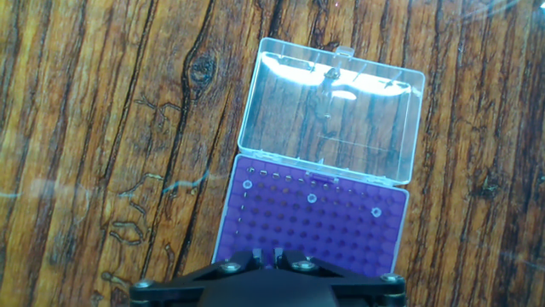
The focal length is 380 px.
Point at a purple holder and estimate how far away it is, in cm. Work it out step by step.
Pixel: (295, 209)
Endpoints: (225, 207), (399, 244)
Size in pixels = √((399 − 225)² + (244 − 207)²) = 178 px
Actual size ≈ 12.1 cm
Depth = focal length × actual size / size in pixels = 380 × 12.1 / 178 = 25.8 cm
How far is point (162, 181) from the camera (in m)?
0.300
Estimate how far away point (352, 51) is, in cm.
30.0
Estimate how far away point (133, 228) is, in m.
0.299
